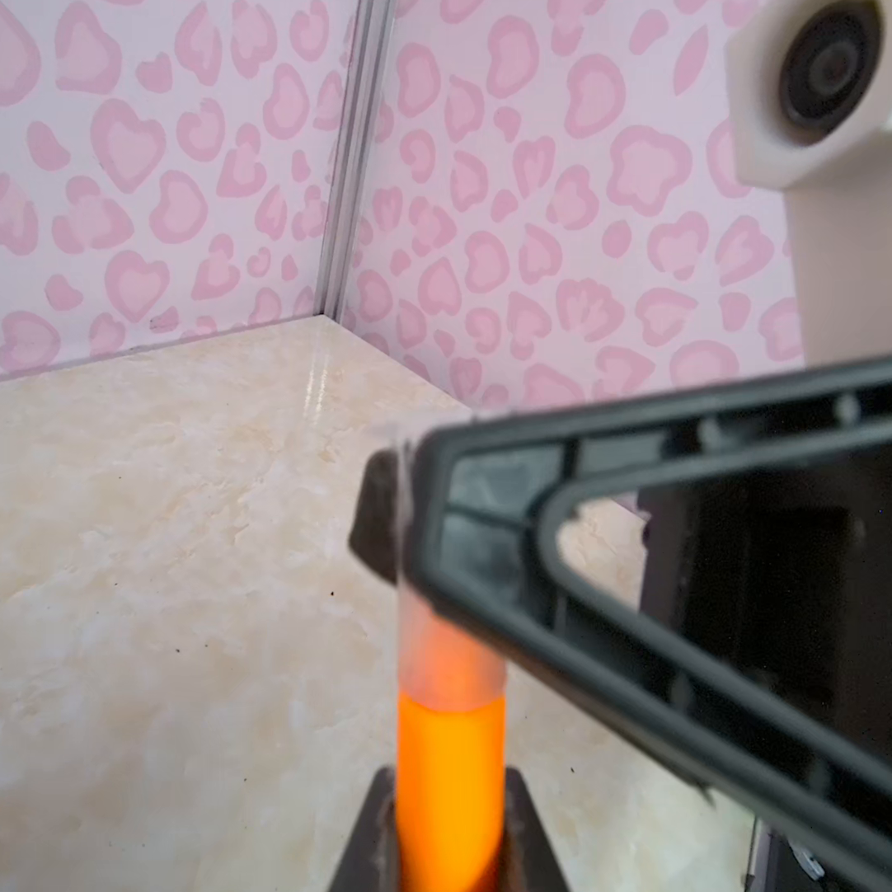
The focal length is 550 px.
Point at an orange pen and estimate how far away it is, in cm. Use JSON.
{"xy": [451, 777], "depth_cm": 7.0}
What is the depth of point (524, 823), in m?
0.074
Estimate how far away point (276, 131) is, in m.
0.665
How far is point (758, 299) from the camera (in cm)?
57.8
